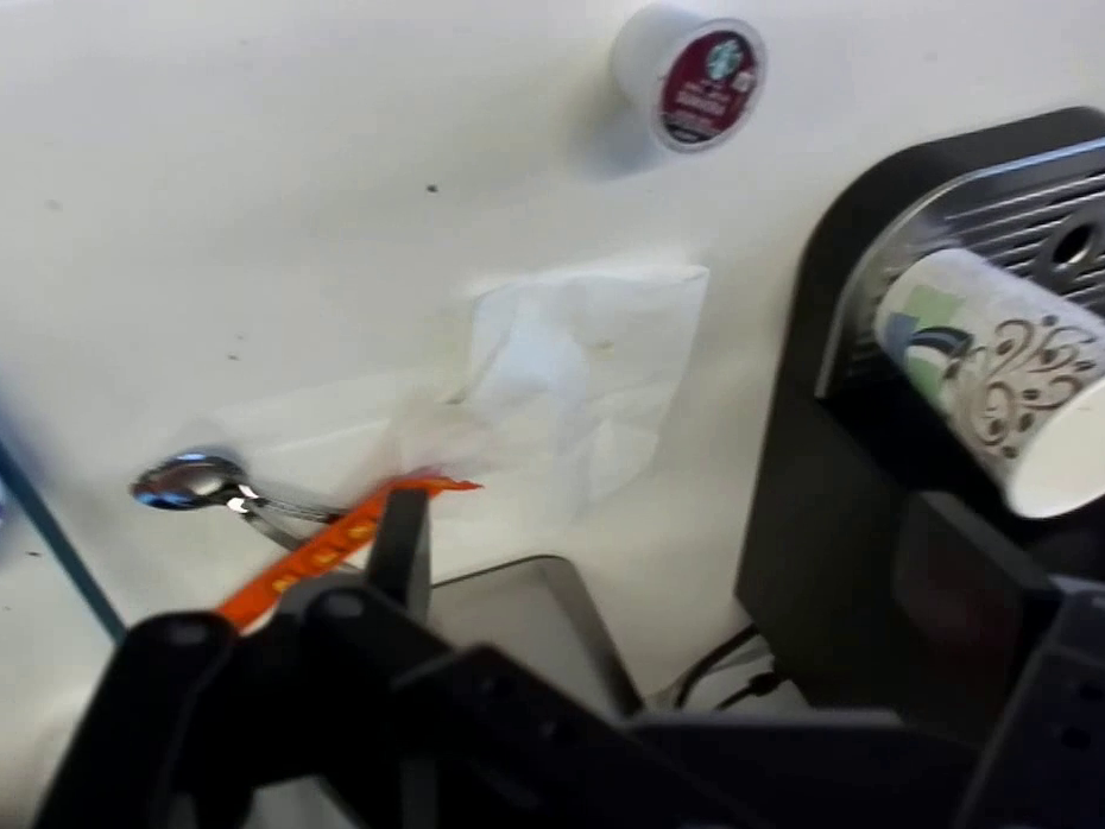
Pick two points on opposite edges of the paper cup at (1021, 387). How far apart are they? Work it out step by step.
Actual span ≈ 8.1 cm
Edge pixels: (984, 469), (1063, 298)
Span in pixels = √((1063 − 984)² + (469 − 298)²) = 188 px
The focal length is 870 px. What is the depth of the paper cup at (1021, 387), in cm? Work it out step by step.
Depth = focal length × actual span ÷ span in pixels = 870 × 8.1 ÷ 188 = 37.5 cm
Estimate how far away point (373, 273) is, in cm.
37.7
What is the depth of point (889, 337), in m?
0.43
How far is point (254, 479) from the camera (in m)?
0.43
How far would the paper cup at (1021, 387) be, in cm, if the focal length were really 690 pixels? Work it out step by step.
Depth = focal length × actual span ÷ span in pixels = 690 × 8.1 ÷ 188 = 29.7 cm
